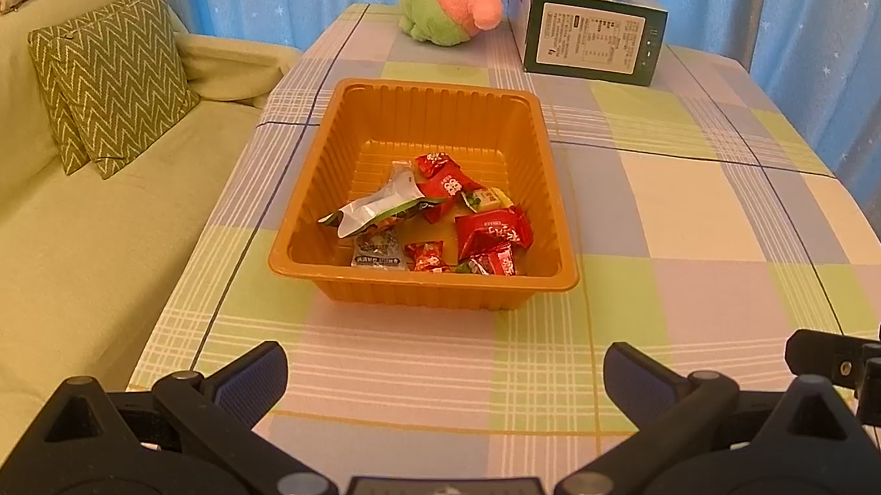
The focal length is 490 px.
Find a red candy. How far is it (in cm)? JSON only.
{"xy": [482, 231], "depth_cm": 40.6}
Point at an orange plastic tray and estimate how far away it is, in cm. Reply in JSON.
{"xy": [377, 122], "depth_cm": 52.4}
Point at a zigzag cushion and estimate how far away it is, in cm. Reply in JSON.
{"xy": [119, 75], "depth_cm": 94.9}
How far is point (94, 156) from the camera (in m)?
0.963
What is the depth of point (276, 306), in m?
0.371
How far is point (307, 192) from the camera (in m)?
0.378
